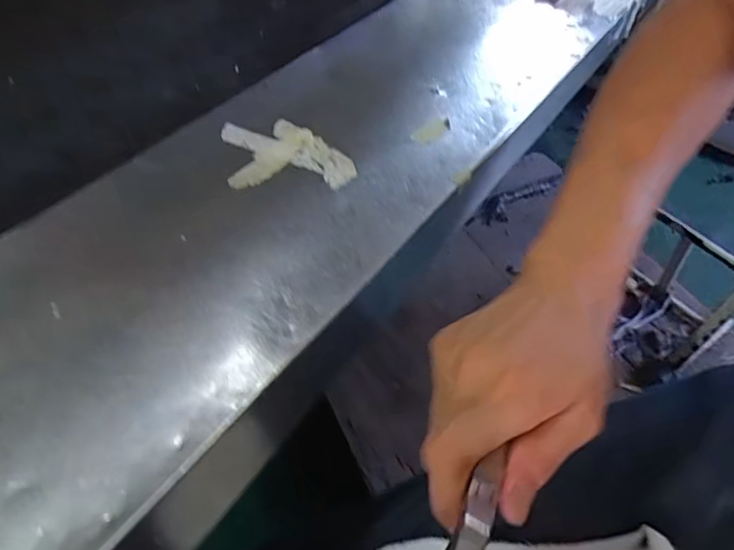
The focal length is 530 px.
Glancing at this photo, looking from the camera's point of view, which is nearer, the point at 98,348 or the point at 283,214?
the point at 98,348

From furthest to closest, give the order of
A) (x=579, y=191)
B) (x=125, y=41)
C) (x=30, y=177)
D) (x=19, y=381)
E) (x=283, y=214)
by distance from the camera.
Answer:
(x=125, y=41)
(x=30, y=177)
(x=283, y=214)
(x=579, y=191)
(x=19, y=381)

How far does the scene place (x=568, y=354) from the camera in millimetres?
265

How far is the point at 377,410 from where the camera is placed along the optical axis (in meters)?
0.908

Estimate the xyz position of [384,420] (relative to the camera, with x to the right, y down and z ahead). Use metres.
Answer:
(0.029, 0.249, 0.902)

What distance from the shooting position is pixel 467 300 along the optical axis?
1074 mm

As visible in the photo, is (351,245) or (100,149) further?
(100,149)

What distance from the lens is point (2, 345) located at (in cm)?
30.5

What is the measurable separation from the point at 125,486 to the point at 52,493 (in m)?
0.036

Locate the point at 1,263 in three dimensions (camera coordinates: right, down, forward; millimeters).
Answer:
(-236, -7, 341)

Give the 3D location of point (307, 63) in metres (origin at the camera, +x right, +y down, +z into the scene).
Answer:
(-0.056, -0.201, 0.500)

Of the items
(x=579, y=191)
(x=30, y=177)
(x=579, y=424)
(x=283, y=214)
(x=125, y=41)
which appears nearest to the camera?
(x=579, y=424)

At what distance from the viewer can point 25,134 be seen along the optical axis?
1.554ft

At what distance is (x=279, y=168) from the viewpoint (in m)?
0.398

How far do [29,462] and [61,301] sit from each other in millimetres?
100

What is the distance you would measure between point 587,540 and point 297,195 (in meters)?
0.291

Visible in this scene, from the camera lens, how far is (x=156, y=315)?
319 millimetres

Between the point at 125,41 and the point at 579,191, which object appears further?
the point at 125,41

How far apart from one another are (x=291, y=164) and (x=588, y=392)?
260 mm

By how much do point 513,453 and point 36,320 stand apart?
0.281 metres

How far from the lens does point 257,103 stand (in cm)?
47.5

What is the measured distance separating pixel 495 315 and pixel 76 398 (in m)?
0.231

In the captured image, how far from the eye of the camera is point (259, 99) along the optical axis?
0.475m
